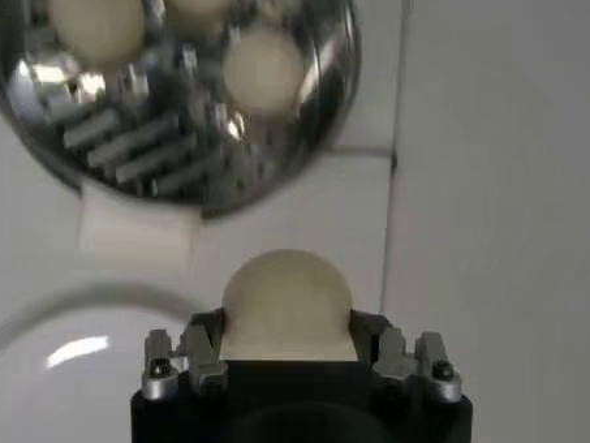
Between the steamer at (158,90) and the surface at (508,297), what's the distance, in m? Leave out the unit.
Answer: 0.475
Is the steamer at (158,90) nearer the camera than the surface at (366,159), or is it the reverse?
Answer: steamer at (158,90)
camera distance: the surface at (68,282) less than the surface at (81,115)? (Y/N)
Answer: N
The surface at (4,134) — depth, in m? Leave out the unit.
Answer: 0.447
